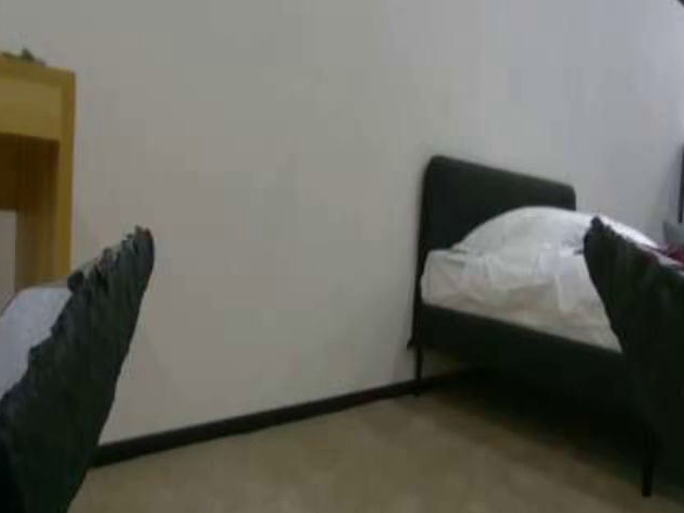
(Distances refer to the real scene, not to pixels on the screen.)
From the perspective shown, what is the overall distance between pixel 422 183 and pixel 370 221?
1.145ft

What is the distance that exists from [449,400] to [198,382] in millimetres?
1209

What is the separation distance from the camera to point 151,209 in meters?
1.615

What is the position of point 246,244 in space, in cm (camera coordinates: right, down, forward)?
(-33.7, -3.2, 185.0)

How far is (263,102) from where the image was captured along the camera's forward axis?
1.858 metres

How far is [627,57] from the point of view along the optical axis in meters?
3.768

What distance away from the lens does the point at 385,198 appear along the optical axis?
228.9 cm

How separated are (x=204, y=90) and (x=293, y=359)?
79.8 cm

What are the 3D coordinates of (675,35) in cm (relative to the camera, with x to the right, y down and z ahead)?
(270.3, -134.7, 433.7)

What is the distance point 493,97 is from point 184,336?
72.65 inches

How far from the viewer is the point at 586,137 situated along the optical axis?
3436 mm

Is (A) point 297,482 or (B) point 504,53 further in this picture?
(B) point 504,53

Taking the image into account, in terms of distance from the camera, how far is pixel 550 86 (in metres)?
3.111

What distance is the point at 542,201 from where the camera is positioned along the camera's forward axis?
3015mm

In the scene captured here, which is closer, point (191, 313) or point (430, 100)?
point (191, 313)

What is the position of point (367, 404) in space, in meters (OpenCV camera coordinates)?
(0.103, 0.474, 2.267)

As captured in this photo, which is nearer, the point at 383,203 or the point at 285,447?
the point at 285,447

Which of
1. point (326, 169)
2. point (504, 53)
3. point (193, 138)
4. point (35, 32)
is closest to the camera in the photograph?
point (35, 32)

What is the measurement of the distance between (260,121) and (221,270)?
16.32 inches

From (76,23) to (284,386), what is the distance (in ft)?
3.707

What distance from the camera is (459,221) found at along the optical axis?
2.532 meters

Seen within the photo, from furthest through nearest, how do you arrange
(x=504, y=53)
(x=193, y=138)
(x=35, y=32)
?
(x=504, y=53) → (x=193, y=138) → (x=35, y=32)

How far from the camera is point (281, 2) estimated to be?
1874 mm
